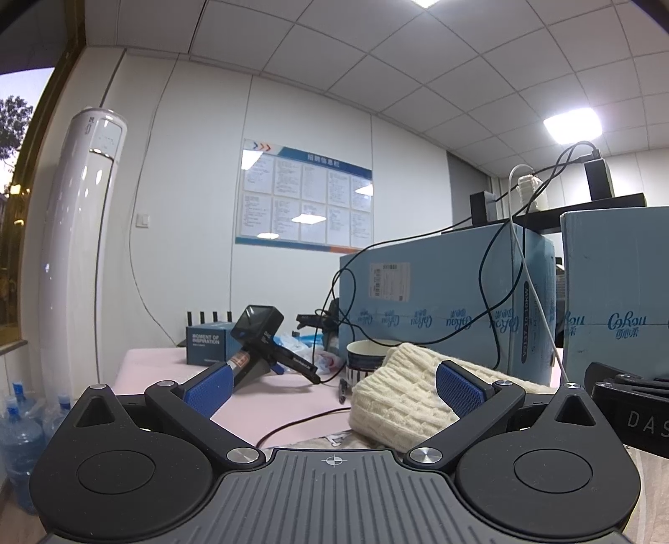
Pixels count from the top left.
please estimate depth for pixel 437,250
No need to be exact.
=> The distance from the camera to pixel 437,250 comes out to 0.5 meters.
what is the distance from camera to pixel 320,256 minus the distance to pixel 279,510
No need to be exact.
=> Measured from the camera, pixel 320,256 sits behind pixel 279,510 by 2.3 meters.
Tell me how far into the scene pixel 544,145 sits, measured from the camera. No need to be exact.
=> From where the picture was taken, pixel 544,145 is about 2.7 meters away.
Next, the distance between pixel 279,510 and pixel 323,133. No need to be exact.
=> Going straight from pixel 279,510 to pixel 323,133 covers 2.6 meters.
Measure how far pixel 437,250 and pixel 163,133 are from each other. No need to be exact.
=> In the real scene, pixel 437,250 and pixel 163,133 are separated by 2.0 meters, point to point.
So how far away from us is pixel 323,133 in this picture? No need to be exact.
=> The estimated depth of pixel 323,133 from the camera is 2.3 meters.
